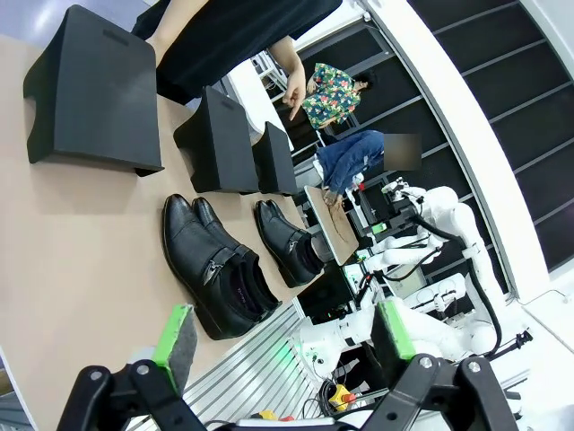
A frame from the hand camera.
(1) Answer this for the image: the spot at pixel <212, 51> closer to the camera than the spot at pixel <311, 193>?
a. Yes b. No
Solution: a
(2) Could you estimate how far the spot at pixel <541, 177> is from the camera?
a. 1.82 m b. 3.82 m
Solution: b
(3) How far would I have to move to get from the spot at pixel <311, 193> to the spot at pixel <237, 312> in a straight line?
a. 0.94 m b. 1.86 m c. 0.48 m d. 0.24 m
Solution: b
